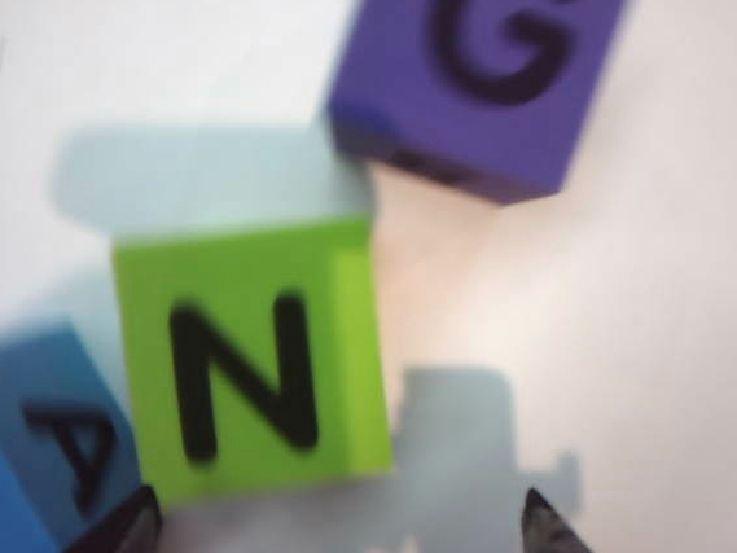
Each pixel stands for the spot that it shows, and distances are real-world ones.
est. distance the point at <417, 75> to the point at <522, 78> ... 20 mm.
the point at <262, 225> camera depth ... 162 mm.
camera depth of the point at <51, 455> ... 129 mm.
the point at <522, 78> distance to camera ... 112 mm.
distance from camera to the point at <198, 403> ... 116 mm.
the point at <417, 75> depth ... 111 mm.
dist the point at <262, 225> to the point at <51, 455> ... 73 mm.
